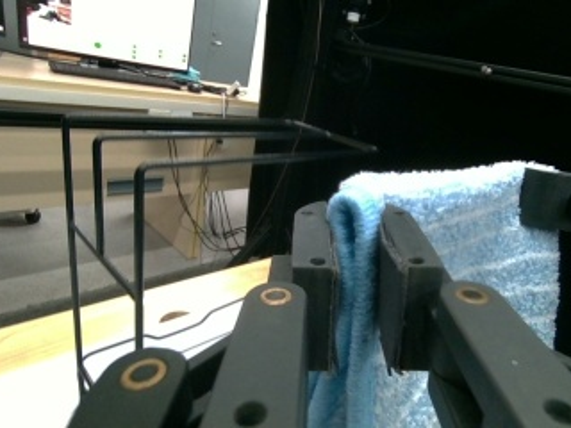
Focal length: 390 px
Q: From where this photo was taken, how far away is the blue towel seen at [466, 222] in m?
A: around 0.15 metres
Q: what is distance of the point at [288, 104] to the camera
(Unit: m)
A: around 1.45 metres
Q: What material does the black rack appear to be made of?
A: The black rack appears to be made of metal wire.
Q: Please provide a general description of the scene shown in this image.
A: A dark robotic gripper holds a light blue cloth above a pale wooden work surface, beside a black wire rack. In the background, a desk supports a lit monitor and a keyboard, with cables hanging beneath it. A black backdrop covers the right side of the view.
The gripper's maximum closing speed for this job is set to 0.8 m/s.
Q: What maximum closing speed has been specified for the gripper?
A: 0.8 m/s.
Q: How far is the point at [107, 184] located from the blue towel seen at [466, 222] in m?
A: around 1.50 metres
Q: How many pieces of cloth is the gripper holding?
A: One piece of cloth.
